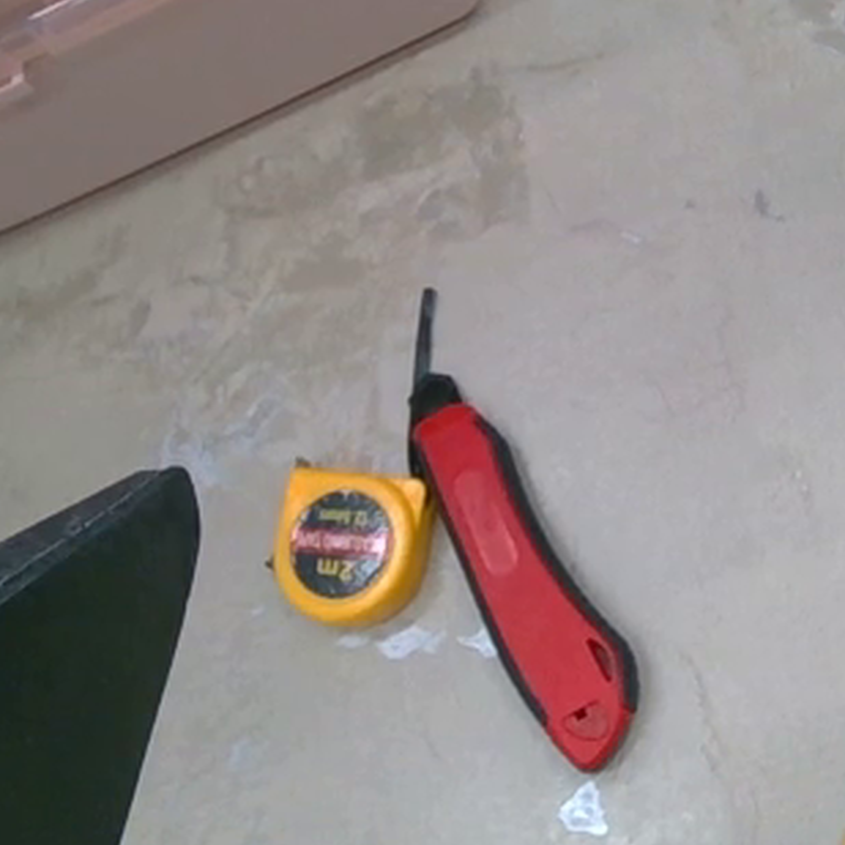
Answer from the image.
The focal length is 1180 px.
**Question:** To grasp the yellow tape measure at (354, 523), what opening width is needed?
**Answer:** about 5.8 cm

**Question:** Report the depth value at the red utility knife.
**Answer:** about 40.5 cm

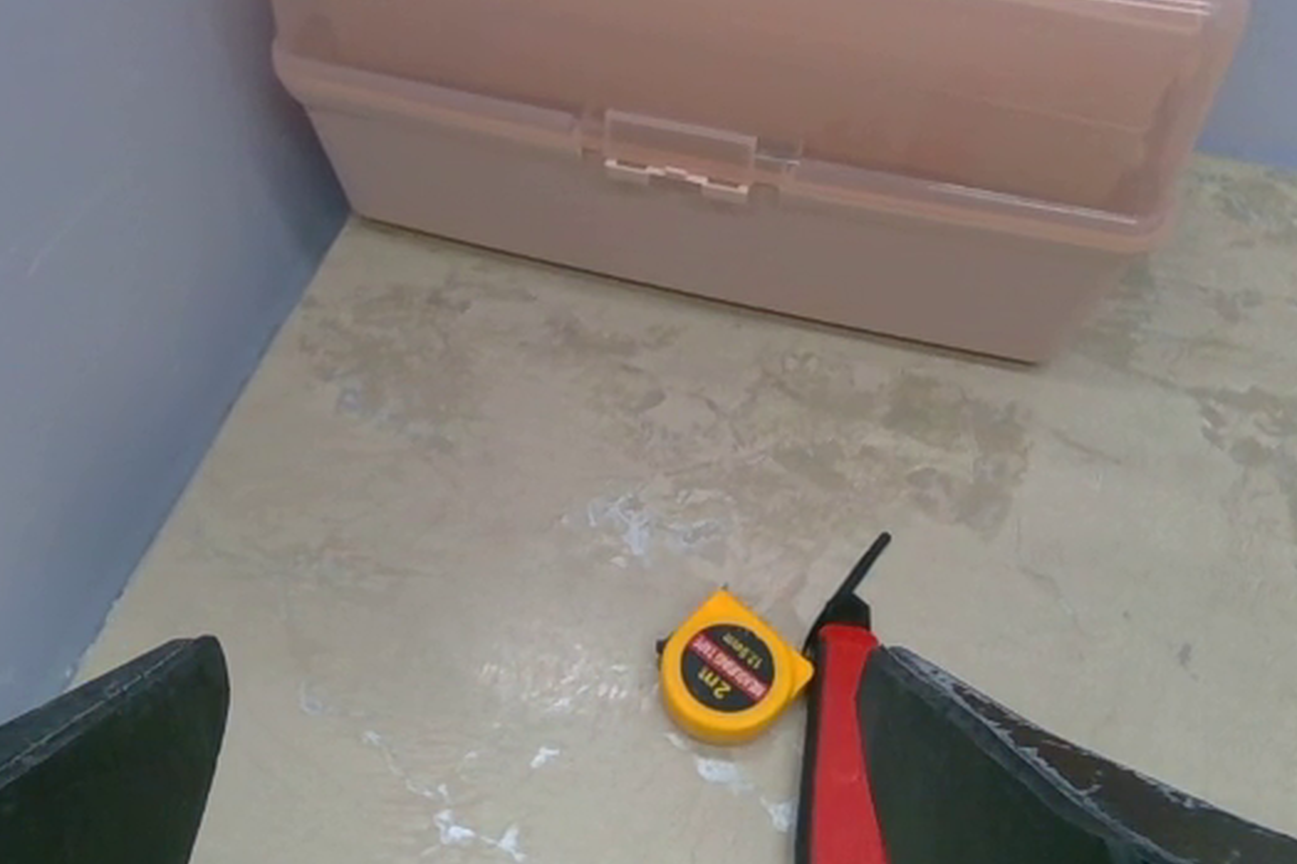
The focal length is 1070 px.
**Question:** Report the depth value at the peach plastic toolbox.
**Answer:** about 45.1 cm

